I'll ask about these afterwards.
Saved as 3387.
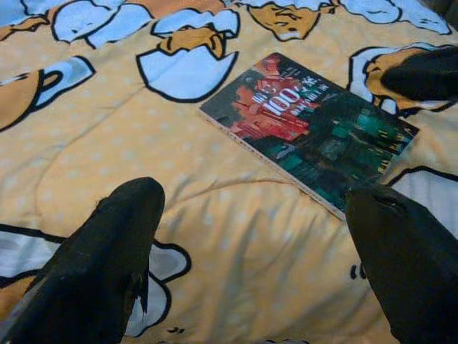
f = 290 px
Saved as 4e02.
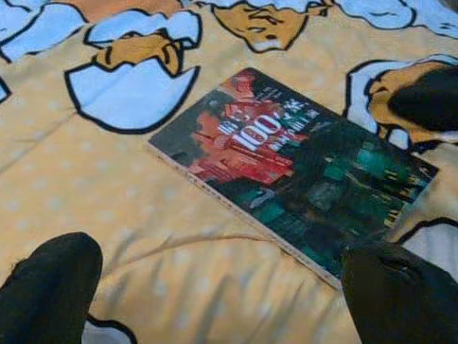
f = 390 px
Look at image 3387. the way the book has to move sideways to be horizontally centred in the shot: left.
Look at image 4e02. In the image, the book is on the right.
